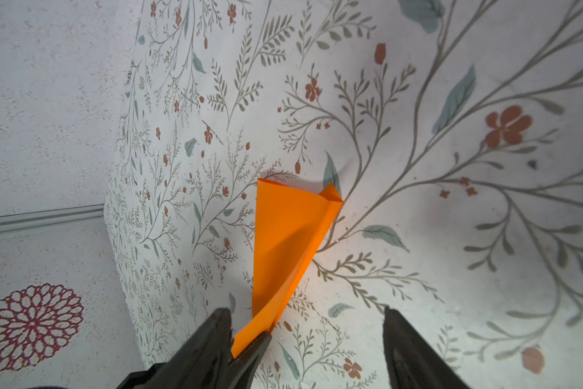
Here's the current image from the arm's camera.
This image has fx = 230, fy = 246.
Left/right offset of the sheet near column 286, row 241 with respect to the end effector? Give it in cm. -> My estimate is 1.5 centimeters left.
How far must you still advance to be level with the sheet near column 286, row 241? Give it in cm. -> 8.7 centimeters from the fingertips.
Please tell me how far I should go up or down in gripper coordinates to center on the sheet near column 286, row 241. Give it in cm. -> It's 2.9 centimeters down.
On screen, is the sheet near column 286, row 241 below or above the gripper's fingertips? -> In the picture, the sheet near column 286, row 241 is above the gripper's fingertips.
